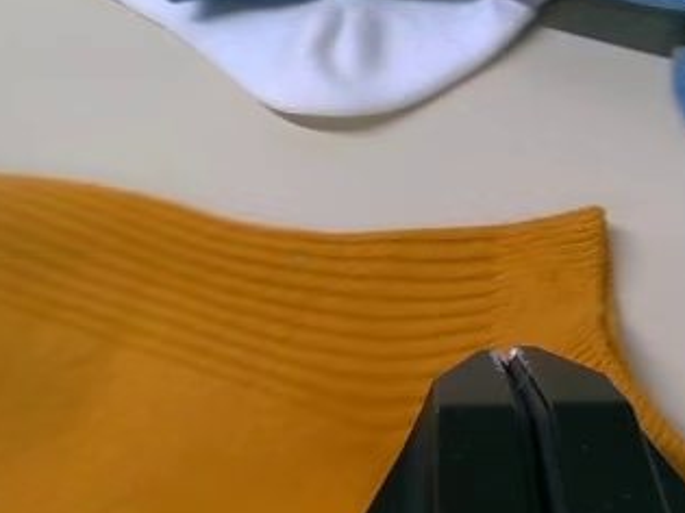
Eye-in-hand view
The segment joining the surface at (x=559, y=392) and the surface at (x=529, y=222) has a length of 7.8 cm.
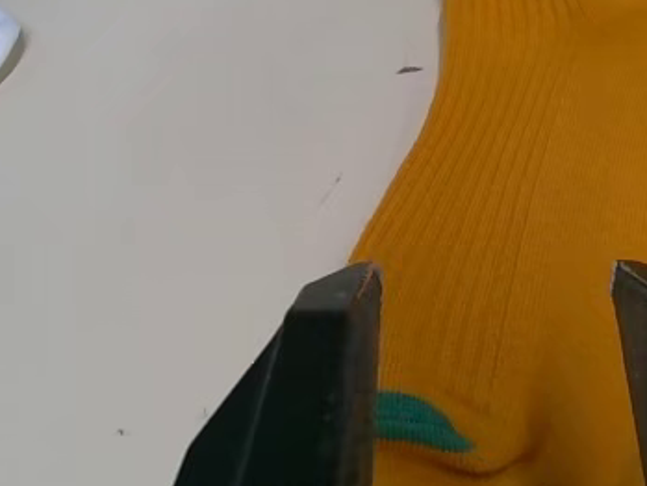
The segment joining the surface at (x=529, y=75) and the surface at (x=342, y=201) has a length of 6.2 cm.
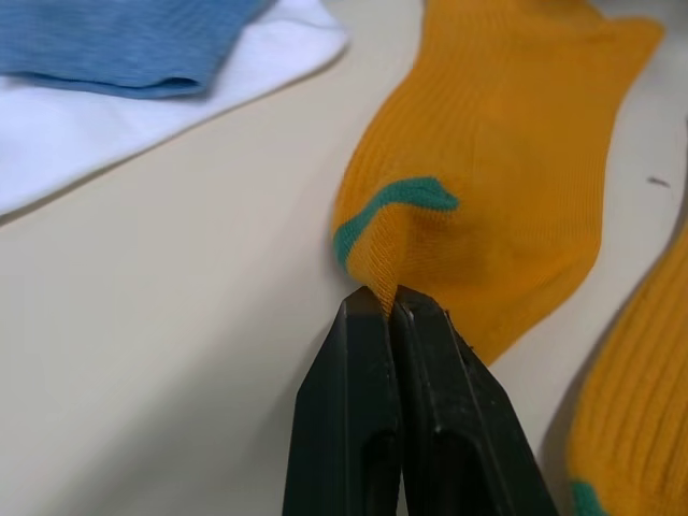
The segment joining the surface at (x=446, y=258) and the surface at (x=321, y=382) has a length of 5.0 cm.
